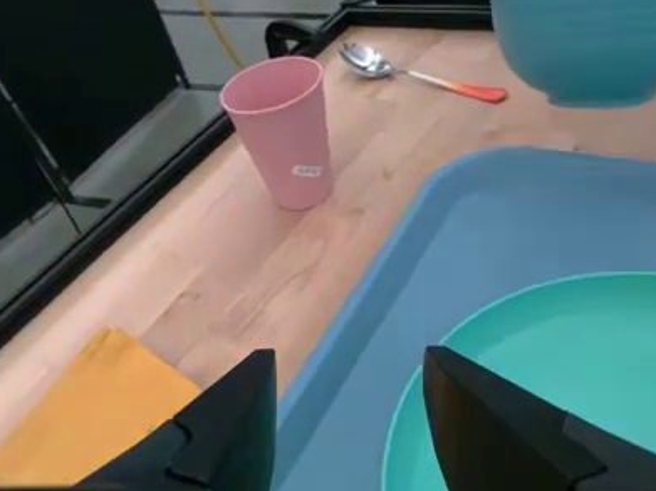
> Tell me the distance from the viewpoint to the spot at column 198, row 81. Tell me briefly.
Depth: 113.5 in.
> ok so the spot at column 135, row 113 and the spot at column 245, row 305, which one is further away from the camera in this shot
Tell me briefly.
Farther: the spot at column 135, row 113
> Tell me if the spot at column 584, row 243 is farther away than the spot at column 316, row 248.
no
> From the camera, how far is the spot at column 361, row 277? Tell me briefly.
Roughly 14.8 in.
